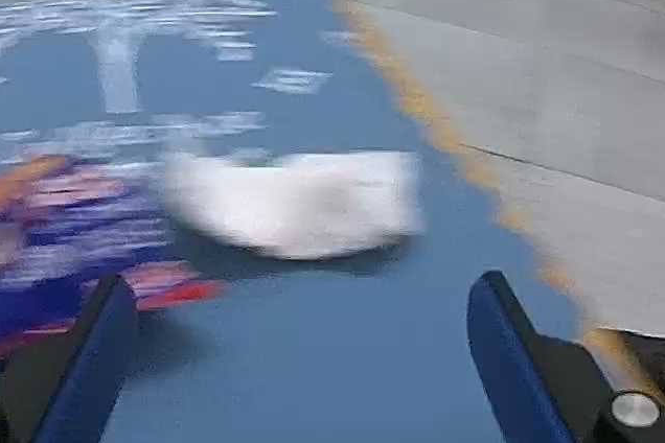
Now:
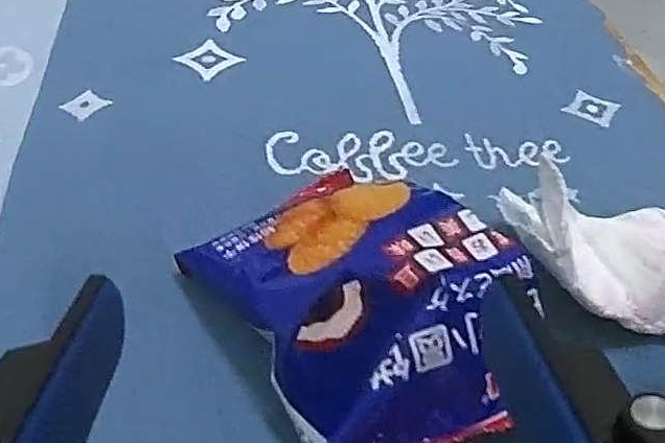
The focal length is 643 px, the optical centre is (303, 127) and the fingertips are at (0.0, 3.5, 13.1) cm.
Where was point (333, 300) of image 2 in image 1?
out of view
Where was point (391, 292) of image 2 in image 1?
[19, 229]
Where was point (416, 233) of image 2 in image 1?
[47, 185]
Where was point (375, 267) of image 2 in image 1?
[12, 212]
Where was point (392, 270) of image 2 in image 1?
[25, 215]
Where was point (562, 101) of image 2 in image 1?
[259, 78]
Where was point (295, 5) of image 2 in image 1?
[55, 30]
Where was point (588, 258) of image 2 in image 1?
[227, 200]
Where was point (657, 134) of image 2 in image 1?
[358, 93]
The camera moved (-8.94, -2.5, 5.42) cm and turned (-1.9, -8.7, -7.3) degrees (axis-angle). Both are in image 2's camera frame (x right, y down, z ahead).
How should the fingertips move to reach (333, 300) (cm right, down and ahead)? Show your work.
Match in image 1: out of view, so can't triangulate
Depth by eye ≈ 16.5 cm
Right of the camera ≈ 0.8 cm
Down from the camera ≈ 4.6 cm
Offset = (right, down, depth) − fingertips = (0.8, 4.6, 16.5) − (0.0, 3.5, 13.1) = (0.8, 1.1, 3.4) cm
Between the fingers? no
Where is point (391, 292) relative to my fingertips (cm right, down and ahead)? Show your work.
Match in image 1: (19, 229)
Lens distortion: too large to triangulate
Depth by eye ≈ 16.1 cm
Right of the camera ≈ 2.3 cm
Down from the camera ≈ 4.3 cm
Offset = (right, down, depth) − fingertips = (2.3, 4.3, 16.1) − (0.0, 3.5, 13.1) = (2.3, 0.8, 3.0) cm
Between the fingers? no
